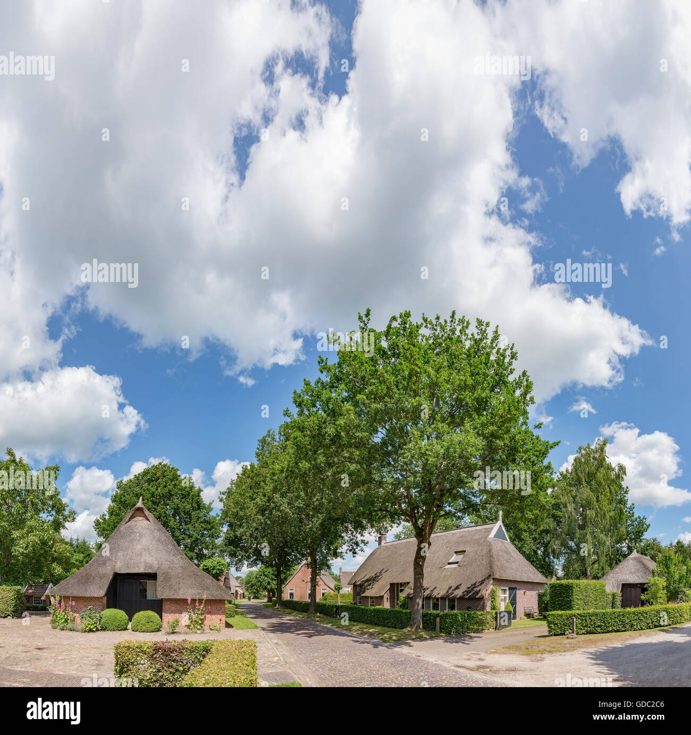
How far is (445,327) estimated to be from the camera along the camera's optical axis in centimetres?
3158

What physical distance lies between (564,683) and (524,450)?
1331cm

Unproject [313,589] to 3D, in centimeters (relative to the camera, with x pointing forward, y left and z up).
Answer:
(5112, 321, -2212)

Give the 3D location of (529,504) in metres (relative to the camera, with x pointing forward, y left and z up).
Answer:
(29.22, -10.52, -7.84)

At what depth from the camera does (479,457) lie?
28.5 meters

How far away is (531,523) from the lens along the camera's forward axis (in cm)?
3042

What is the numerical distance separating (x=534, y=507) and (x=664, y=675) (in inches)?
529

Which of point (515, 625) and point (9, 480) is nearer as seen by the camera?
point (515, 625)

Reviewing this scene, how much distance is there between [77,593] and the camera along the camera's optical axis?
108ft

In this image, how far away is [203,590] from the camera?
32688 mm

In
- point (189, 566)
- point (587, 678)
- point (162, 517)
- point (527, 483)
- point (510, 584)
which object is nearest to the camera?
point (587, 678)

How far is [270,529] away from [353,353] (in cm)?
2725

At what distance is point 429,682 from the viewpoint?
51.5ft

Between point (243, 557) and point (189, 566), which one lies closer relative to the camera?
point (189, 566)

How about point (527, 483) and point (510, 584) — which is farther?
point (510, 584)

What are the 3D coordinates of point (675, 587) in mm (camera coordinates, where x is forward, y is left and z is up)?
(36844, -23745, -15824)

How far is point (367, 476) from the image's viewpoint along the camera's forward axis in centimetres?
2950

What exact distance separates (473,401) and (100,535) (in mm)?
48802

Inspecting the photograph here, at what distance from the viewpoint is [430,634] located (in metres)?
30.7

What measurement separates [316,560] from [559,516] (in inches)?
1112

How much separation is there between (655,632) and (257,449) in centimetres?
4299

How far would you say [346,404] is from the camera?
2808 cm

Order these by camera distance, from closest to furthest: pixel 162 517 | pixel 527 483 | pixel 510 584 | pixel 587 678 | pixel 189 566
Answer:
pixel 587 678
pixel 527 483
pixel 189 566
pixel 510 584
pixel 162 517
